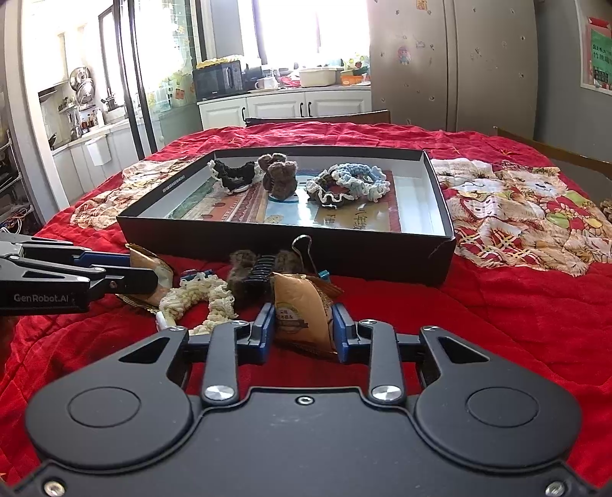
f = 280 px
sensor-to-surface at (x=310, y=97) distance	171.5cm
foreground pick, the surface at (x=325, y=365) vs the surface at (x=389, y=300)	the surface at (x=325, y=365)
the surface at (x=441, y=53) distance from lens	103.3cm
